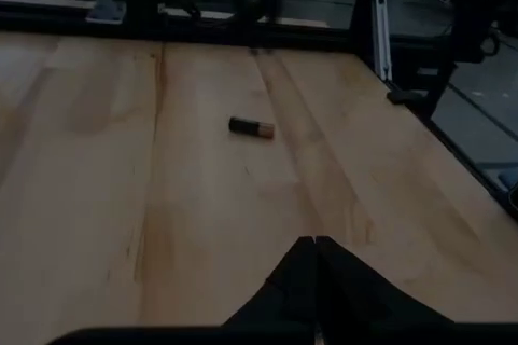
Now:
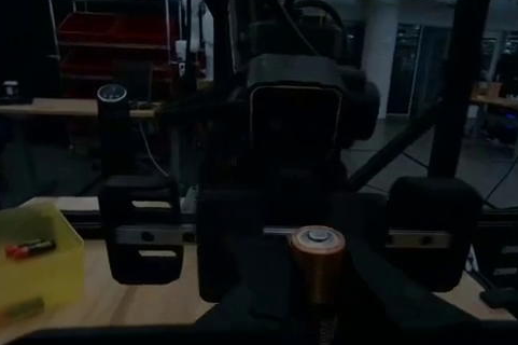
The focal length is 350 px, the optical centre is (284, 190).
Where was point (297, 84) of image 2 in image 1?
moved
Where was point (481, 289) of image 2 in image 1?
[388, 90]
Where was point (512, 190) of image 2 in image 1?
hidden
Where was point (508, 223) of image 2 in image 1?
[428, 46]
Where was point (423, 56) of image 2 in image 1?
out of view
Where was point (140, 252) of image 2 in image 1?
moved
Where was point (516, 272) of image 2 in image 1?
[426, 95]
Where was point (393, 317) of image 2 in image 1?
on the gripper
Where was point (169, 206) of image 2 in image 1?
moved
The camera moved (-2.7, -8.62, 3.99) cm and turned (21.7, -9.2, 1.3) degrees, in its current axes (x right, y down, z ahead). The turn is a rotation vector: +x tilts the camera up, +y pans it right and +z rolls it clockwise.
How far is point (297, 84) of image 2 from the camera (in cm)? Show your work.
Match in image 1: it moved, so can't triangulate
Estimated depth ≈ 15.8 cm
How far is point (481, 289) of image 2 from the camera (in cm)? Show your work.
Match in image 1: (388, 90)
Lens distortion: small
With the camera's turn undone = (388, 90) rotated by (-21.7, 9.2, -1.3) degrees = (447, 221)
Shift in y = 221 − 289 = -68 px
Pixels from centre = 221 − 190 = 31 px
Depth = (focal length × move down − pixels from centre × move ahead) ÷ shift = (350 × (-8.62) − 31 × 3.99) ÷ (-68) = (-3017 − 123.69) ÷ (-68) = -3140.69 ÷ (-68) = 46.2 cm
